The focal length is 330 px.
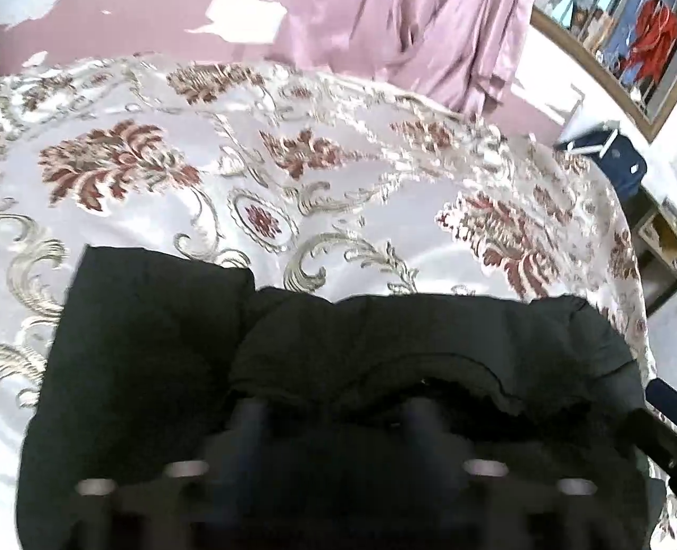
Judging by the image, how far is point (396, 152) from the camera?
0.544 metres

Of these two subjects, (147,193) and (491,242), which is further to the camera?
(491,242)

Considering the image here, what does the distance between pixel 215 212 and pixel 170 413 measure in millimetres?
192

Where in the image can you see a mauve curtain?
(425, 24)

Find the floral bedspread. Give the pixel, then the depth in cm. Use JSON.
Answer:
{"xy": [235, 193], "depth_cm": 30.8}

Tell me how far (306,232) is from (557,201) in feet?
2.724

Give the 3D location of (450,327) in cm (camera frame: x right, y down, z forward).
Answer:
(6.6, 2.9, 18.1)

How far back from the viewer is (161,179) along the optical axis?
0.262 m

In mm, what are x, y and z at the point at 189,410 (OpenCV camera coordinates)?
(-79, 70, 149)

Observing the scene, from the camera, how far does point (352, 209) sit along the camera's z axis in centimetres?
32.9

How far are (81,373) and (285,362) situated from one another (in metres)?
0.115

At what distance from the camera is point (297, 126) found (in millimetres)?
510

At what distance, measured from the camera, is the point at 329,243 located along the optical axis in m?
0.306

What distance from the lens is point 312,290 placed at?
284 mm

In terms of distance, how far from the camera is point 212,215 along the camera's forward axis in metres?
0.280

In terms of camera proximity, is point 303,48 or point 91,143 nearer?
point 91,143

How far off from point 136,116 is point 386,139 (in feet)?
1.402

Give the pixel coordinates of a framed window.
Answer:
(626, 35)

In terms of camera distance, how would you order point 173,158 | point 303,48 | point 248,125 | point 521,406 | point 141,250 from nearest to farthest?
point 521,406
point 141,250
point 173,158
point 248,125
point 303,48

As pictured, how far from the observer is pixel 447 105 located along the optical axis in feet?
2.791

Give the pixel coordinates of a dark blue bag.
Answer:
(615, 159)
